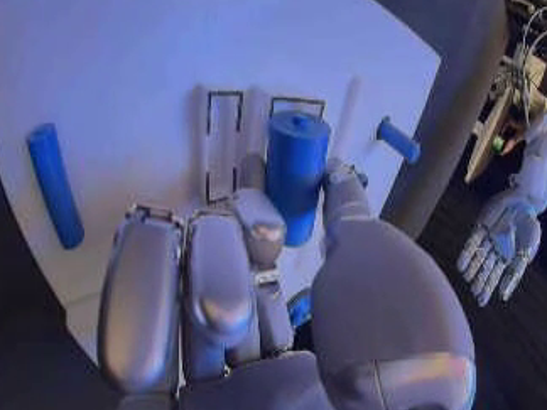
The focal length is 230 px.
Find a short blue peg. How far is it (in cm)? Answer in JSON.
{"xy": [397, 139], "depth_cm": 17.8}
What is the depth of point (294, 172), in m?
0.11
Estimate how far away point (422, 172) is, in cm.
33.8
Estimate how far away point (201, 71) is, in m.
0.09
